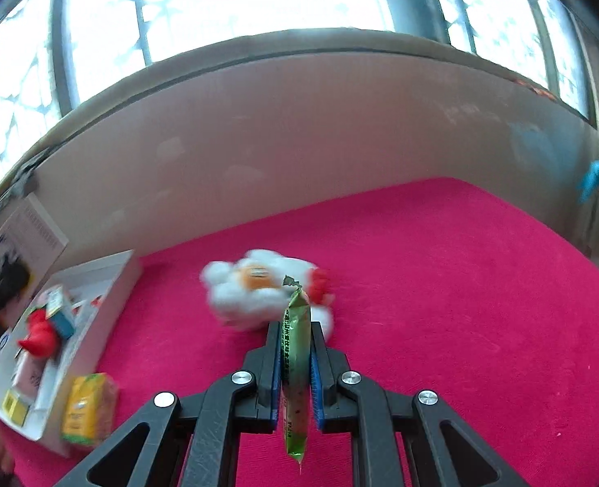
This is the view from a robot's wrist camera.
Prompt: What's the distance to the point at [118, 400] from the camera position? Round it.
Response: About 14 cm.

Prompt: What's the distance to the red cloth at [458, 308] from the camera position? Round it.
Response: About 17 cm.

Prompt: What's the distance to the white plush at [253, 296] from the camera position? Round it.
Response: About 17 cm.

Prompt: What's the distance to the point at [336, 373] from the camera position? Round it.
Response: About 8 cm.

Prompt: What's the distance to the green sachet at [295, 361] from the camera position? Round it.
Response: About 9 cm.

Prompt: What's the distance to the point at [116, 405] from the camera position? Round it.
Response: About 14 cm.

